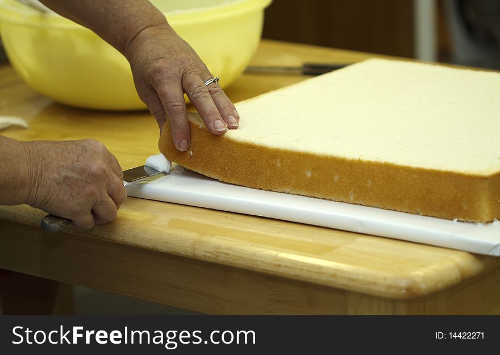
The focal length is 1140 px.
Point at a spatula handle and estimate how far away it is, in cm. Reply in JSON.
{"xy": [53, 223], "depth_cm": 127.8}
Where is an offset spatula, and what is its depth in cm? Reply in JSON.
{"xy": [128, 179], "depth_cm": 138.5}
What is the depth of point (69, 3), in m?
1.55
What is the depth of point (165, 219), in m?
1.31
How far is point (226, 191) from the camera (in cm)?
134.8
